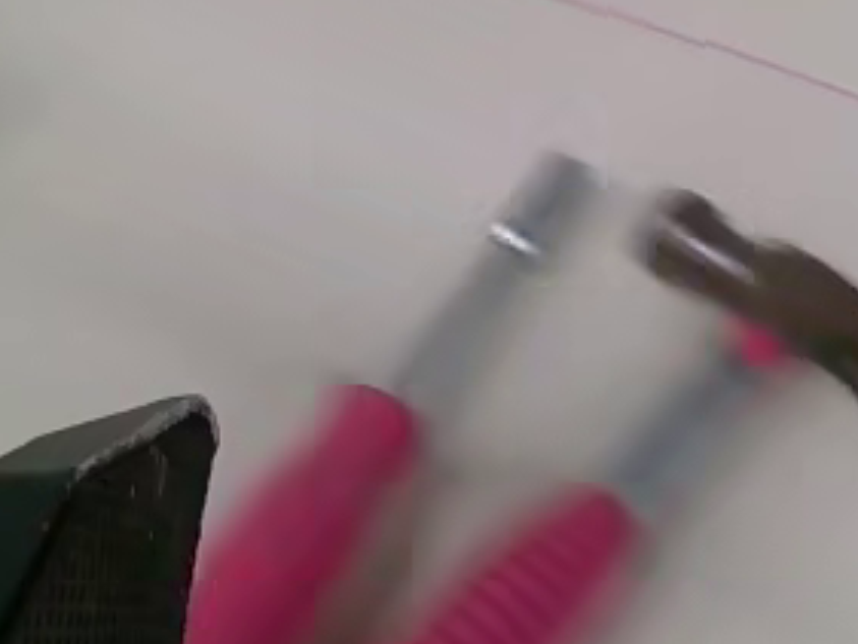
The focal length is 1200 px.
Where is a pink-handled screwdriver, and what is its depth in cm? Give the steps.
Pixel: (276, 563)
Opposite edges: (297, 449), (385, 505)
Apparent size = √((385 - 297)² + (505 - 449)²) = 104 px
Physical size ≈ 1.8 cm
Distance = focal length × physical size / apparent size = 1200 × 1.8 / 104 = 20.8 cm
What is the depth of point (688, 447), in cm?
22.1
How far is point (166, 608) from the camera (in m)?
0.089
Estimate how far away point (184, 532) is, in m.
0.095
